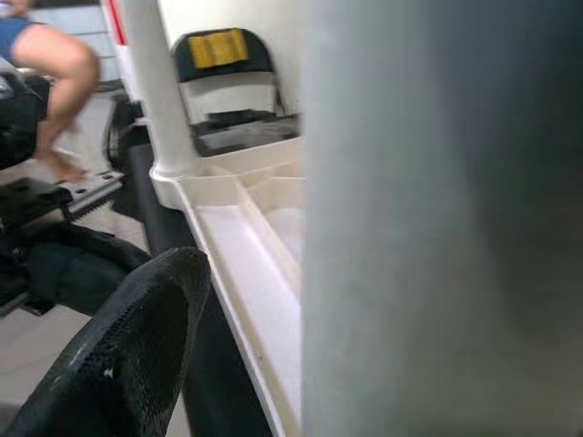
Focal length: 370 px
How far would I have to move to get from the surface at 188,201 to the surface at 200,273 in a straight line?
Close to 10.1in.
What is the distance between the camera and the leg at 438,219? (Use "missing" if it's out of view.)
It's about 2.1in away.
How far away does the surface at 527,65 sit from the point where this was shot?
It's roughly 2.6in from the lens.
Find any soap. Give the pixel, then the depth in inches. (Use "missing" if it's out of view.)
missing
